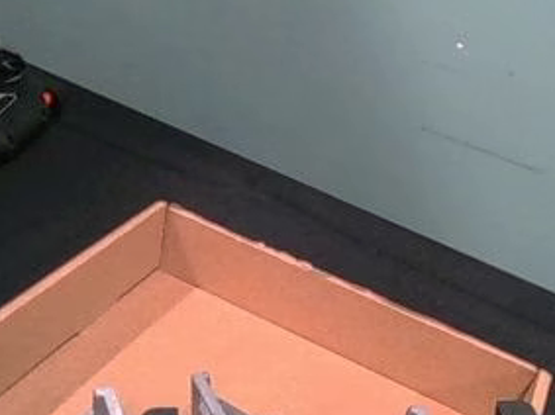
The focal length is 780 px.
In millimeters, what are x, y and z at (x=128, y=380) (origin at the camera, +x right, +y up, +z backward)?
(-64, -74, -335)

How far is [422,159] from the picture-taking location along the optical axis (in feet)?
2.50

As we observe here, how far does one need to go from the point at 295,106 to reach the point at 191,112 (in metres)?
0.14

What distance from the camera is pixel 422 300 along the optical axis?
429 millimetres

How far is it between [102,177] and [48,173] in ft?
0.11

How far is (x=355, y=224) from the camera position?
0.48m

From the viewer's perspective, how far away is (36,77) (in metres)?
0.52

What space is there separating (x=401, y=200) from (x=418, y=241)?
319 mm

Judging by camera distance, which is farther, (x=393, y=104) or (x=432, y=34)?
(x=393, y=104)

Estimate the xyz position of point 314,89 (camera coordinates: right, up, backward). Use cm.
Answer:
(3.8, 12.2, -79.0)

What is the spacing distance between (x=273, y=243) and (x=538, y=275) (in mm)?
397

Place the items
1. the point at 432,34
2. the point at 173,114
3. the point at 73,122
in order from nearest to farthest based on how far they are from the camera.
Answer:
1. the point at 73,122
2. the point at 432,34
3. the point at 173,114

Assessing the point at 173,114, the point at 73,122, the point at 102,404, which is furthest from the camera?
the point at 173,114

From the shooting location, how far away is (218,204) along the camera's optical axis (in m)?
0.47

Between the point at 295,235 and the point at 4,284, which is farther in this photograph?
the point at 295,235

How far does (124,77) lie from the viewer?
0.91 metres

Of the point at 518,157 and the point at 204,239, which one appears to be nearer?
the point at 204,239

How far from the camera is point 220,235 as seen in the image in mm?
380

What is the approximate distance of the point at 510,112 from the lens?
69.8 centimetres

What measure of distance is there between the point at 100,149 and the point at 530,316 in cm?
28.1

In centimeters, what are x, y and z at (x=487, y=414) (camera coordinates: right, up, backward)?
(9.5, -9.4, -35.4)

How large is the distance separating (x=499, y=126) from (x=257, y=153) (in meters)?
0.27

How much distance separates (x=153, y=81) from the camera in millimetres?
891
